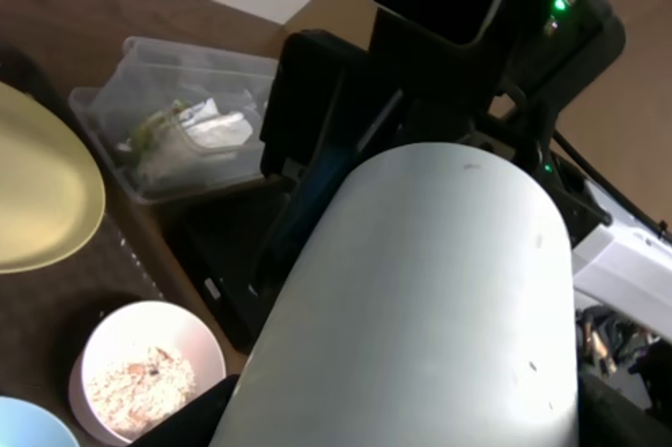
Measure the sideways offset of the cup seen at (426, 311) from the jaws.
Right by 5 mm
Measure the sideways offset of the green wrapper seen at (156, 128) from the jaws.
Left by 246 mm
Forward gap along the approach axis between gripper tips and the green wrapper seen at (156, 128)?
370 mm
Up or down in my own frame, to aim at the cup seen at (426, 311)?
Up
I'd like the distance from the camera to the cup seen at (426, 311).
76 mm
